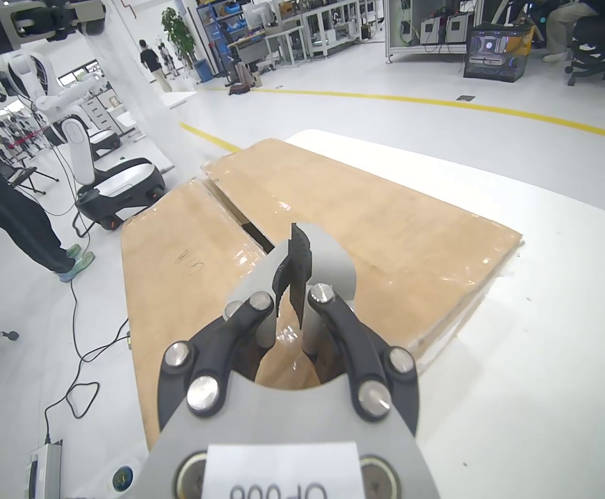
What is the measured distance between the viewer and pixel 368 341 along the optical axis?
70 millimetres

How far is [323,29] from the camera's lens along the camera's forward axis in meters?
3.925

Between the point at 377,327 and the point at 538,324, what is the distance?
0.254 metres

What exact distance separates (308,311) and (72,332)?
178.7cm

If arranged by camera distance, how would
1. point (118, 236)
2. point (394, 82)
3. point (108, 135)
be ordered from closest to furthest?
point (118, 236) → point (394, 82) → point (108, 135)

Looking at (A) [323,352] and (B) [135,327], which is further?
(B) [135,327]

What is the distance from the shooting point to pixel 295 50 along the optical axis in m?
4.320

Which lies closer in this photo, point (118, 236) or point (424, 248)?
point (424, 248)

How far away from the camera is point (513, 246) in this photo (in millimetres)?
127

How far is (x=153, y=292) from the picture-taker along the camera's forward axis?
18.2 centimetres

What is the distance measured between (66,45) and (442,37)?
7.587m

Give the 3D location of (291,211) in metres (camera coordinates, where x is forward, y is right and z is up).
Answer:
(0.192, -0.004, 0.024)

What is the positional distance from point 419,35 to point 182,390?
3.925 m

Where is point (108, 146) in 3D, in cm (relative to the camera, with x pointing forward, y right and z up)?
(333.0, -287.4, 144.2)

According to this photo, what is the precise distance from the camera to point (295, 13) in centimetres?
406.5

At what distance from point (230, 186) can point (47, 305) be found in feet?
6.766

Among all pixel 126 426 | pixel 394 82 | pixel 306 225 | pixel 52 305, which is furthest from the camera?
pixel 394 82

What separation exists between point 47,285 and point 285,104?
302.0 centimetres

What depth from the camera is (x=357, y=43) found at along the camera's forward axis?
4.264 m

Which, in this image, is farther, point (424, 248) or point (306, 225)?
point (424, 248)

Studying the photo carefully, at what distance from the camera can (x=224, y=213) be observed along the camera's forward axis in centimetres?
22.3

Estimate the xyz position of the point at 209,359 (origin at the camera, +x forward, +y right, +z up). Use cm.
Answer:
(6.5, -2.5, -3.5)

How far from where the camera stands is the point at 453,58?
8.383ft
